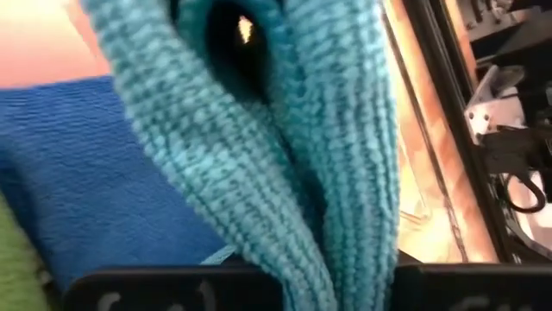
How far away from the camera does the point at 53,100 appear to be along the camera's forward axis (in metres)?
0.12

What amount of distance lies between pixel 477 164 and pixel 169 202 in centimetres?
40.8

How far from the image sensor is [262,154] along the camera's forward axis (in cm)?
6.4

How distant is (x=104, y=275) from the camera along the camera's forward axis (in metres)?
0.04

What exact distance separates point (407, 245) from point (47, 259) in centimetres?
28.2

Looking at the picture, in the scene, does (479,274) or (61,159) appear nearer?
(479,274)

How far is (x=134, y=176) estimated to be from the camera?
0.446 feet

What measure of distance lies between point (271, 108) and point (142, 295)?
0.153 ft

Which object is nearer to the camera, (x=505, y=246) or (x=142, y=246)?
(x=142, y=246)

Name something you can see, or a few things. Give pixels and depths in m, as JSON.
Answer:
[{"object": "blue towel", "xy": [95, 173], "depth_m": 0.127}]

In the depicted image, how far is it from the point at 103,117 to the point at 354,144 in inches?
4.79

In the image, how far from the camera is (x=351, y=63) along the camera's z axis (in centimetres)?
5.9

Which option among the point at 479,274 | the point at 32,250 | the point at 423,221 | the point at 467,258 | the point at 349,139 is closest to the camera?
the point at 479,274

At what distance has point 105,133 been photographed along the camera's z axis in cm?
13.0

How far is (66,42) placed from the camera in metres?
0.13

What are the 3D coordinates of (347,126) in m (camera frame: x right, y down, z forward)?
(0.015, -0.007, 0.061)

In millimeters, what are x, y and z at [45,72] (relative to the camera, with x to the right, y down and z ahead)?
(-102, -38, 121)

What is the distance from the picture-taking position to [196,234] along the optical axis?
15.0 centimetres
